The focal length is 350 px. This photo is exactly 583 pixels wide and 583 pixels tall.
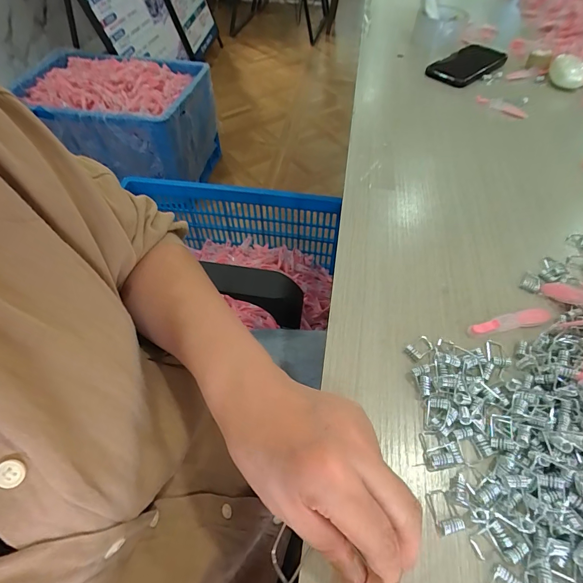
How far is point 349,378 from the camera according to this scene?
28.3cm

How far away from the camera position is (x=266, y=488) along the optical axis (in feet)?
0.61

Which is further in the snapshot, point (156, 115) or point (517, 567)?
point (156, 115)

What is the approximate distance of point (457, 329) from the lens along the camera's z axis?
1.014 feet

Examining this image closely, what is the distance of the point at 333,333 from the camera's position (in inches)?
11.94

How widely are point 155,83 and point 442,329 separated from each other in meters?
1.24

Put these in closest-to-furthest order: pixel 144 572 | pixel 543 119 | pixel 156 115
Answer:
pixel 144 572
pixel 543 119
pixel 156 115

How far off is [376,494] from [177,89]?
1271mm

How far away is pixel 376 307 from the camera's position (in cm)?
32.1

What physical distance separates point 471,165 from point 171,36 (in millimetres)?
1430

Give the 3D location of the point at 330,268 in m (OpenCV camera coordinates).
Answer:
(0.115, -0.068, 1.046)

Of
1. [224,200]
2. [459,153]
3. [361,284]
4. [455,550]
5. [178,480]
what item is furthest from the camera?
[224,200]

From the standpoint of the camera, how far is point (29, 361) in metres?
0.16

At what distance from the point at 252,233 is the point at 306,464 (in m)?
0.86

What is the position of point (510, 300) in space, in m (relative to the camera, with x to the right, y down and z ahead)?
(0.202, 0.008, 0.325)

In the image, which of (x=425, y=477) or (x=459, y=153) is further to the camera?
(x=459, y=153)

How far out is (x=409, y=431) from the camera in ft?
0.83

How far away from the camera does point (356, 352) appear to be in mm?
295

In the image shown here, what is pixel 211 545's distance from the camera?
26.0 centimetres

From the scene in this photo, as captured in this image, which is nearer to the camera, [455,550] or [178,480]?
[455,550]

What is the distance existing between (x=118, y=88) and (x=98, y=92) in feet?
0.19

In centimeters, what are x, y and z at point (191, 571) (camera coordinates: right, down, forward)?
(-6.9, 19.3, 24.4)

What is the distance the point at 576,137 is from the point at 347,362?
60.6 centimetres
